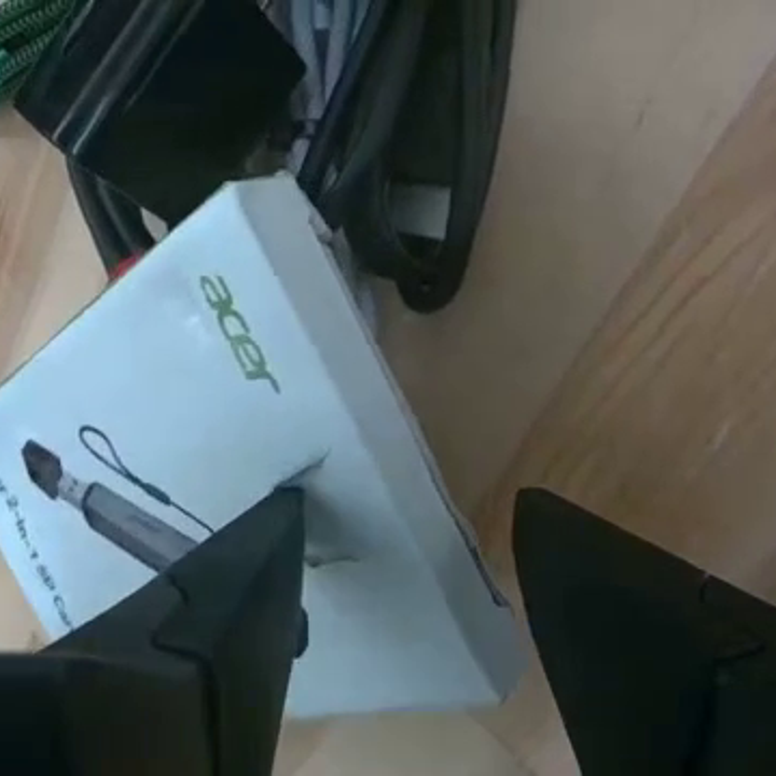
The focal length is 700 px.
* **L/R of the white Acer box located at (236, 475) w.r.t. gripper:** Left.
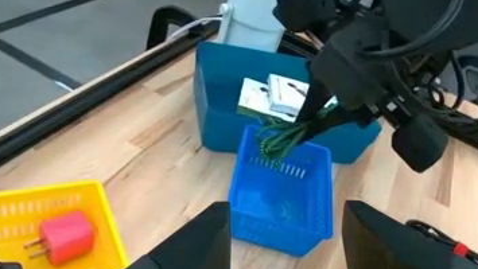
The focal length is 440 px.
* **L/R of the small red block located at (66, 234) w.r.t. gripper:** Left.
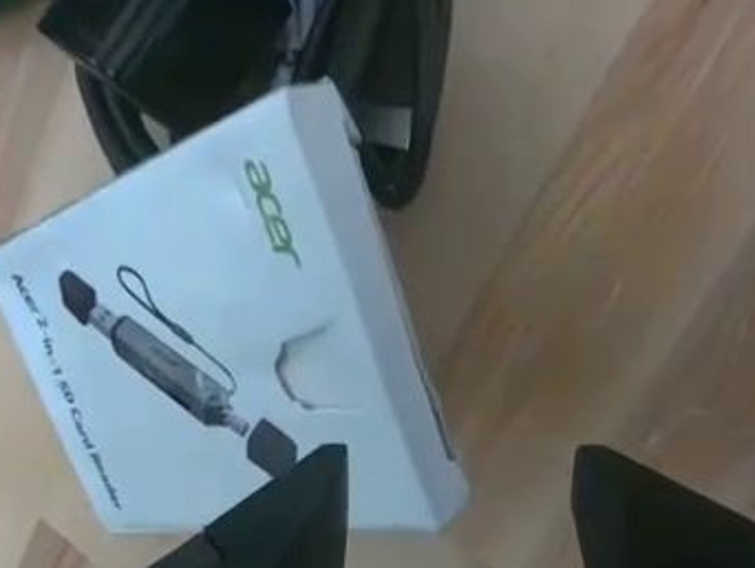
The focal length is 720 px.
* **L/R of the Acer box located at (241, 321) w.r.t. gripper:** Left.
